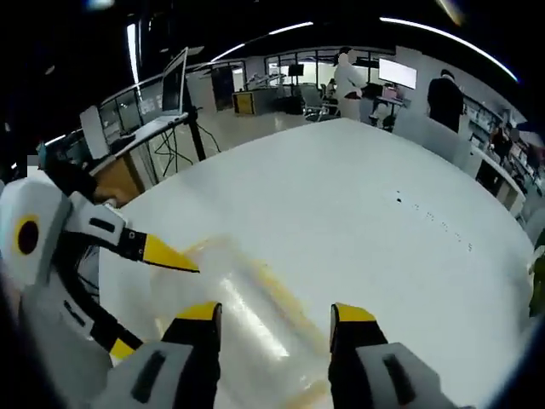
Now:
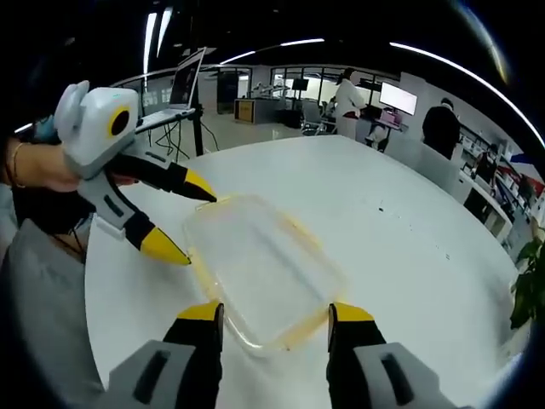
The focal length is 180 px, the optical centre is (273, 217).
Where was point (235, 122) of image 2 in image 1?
[236, 116]
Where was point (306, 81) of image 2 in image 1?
[301, 66]
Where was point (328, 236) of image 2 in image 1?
[343, 240]
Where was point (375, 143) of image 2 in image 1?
[380, 121]
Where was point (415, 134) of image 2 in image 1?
[419, 108]
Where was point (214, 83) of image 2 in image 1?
[209, 81]
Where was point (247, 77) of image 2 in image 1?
[241, 70]
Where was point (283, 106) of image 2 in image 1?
[282, 93]
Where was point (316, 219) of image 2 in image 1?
[329, 221]
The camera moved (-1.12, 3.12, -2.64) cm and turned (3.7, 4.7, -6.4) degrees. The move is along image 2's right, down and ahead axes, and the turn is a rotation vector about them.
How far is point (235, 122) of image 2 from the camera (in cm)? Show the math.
Match in image 1: (236, 116)
Lens distortion: too large to triangulate
Depth ≈ 412.5 cm
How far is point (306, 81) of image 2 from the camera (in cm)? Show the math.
Match in image 1: (301, 66)
Lens distortion: too large to triangulate
Depth ≈ 307.5 cm
